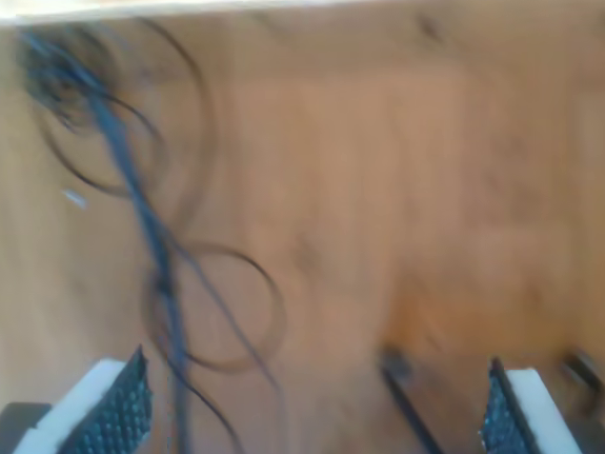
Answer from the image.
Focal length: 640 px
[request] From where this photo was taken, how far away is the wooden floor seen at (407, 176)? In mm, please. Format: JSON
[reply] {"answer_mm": 295}
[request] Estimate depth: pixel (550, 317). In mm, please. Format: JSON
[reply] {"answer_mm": 313}
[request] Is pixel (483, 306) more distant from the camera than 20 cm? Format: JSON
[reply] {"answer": true}
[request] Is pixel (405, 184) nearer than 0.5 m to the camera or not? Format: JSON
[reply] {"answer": true}
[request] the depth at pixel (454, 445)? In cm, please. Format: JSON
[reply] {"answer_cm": 32.9}
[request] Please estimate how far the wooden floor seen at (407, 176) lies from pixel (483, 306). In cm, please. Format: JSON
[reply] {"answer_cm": 7.5}
